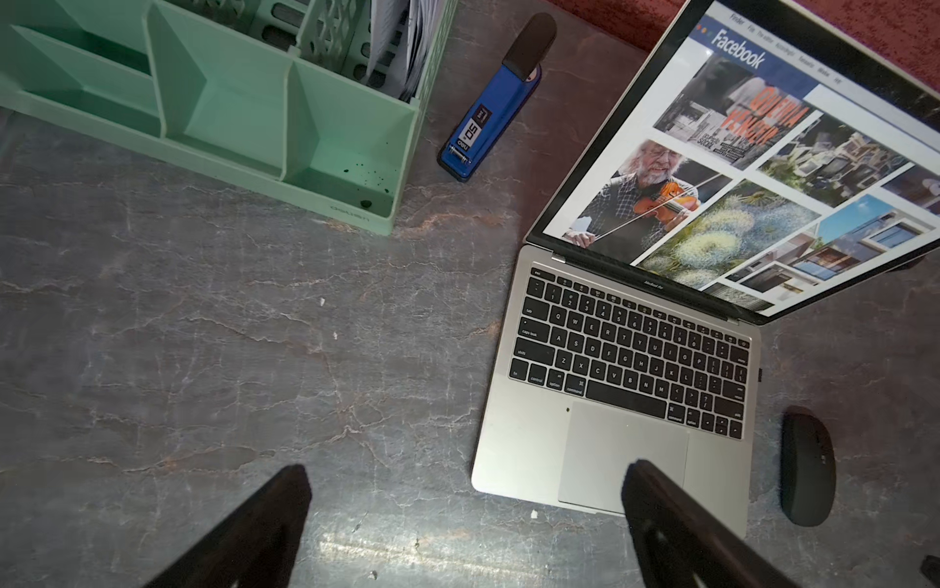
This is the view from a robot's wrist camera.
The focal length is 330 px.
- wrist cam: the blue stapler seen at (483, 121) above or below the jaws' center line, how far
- Up by 8.2 cm
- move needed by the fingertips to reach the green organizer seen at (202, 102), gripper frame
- Left by 20.0 cm, up by 9.5 cm and forward by 22.3 cm
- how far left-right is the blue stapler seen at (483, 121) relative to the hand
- Right by 1.5 cm
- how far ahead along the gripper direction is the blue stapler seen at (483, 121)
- About 25.9 cm
